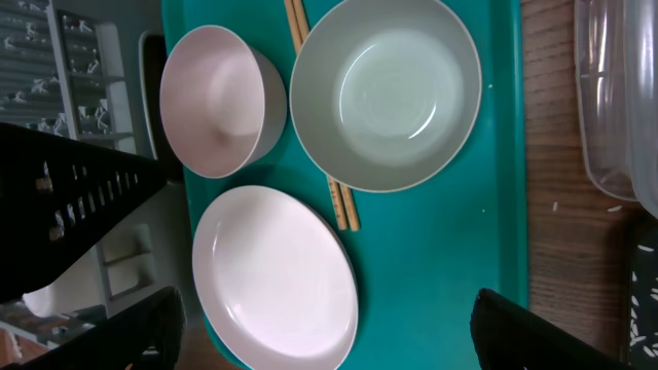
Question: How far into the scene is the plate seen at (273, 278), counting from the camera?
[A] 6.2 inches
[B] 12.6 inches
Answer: B

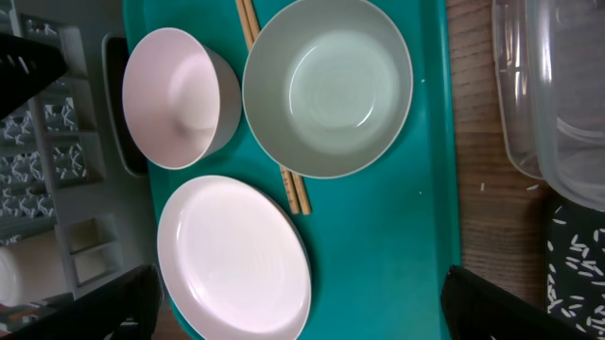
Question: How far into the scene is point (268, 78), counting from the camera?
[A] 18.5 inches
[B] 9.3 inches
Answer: B

